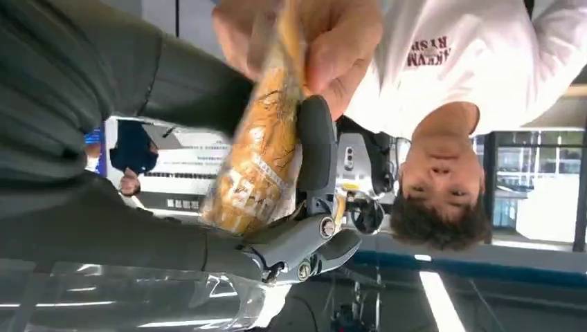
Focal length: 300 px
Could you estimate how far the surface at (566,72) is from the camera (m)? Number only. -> 0.639
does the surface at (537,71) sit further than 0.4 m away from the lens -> yes
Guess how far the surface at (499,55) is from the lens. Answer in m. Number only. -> 0.625
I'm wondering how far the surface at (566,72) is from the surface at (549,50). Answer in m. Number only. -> 0.060
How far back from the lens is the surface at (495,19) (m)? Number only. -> 0.619
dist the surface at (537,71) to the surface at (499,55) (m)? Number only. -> 0.107
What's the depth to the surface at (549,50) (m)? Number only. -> 0.645
